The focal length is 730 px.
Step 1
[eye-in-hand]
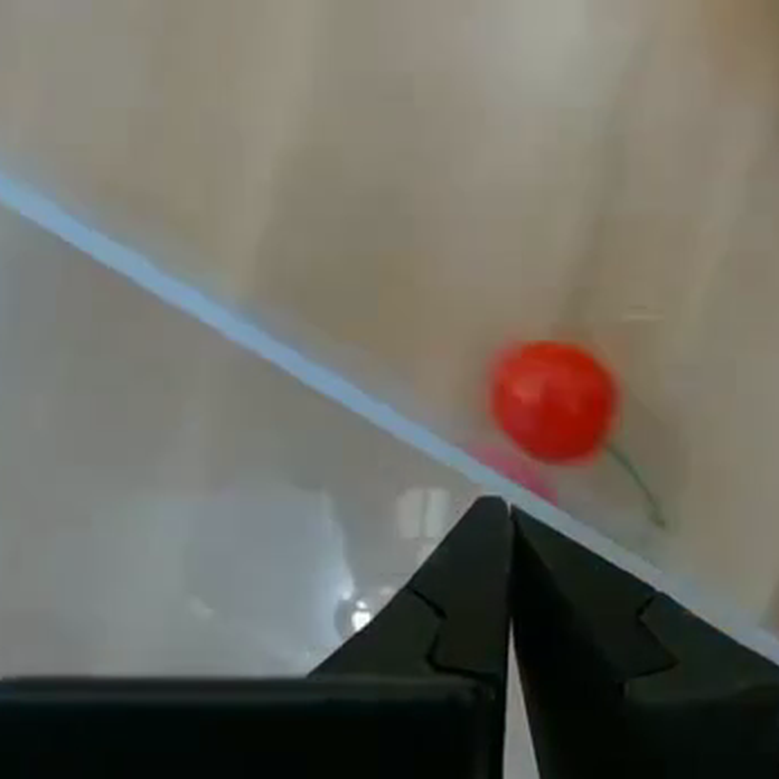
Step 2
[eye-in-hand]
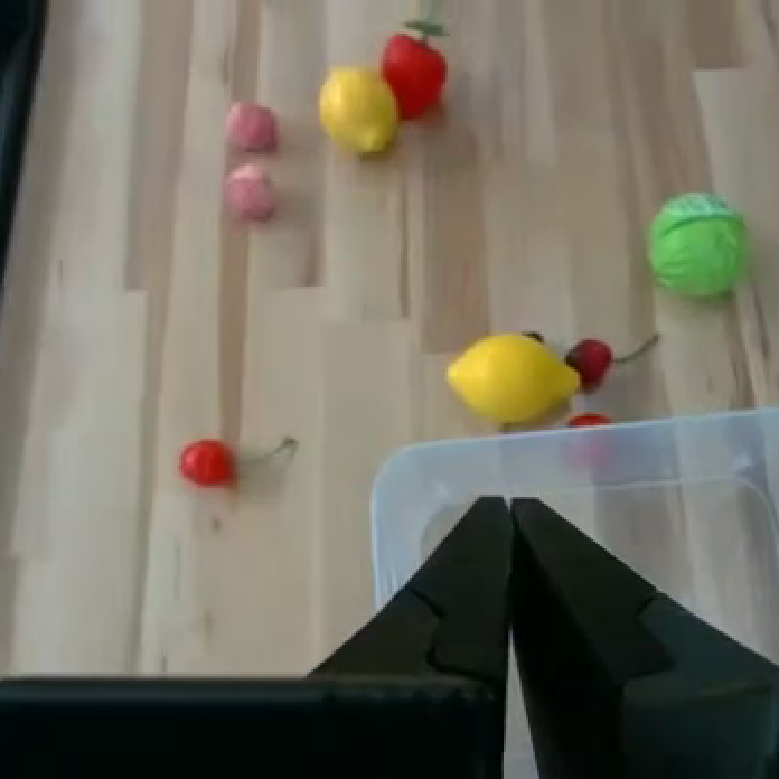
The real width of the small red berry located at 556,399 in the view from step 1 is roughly 26 mm.
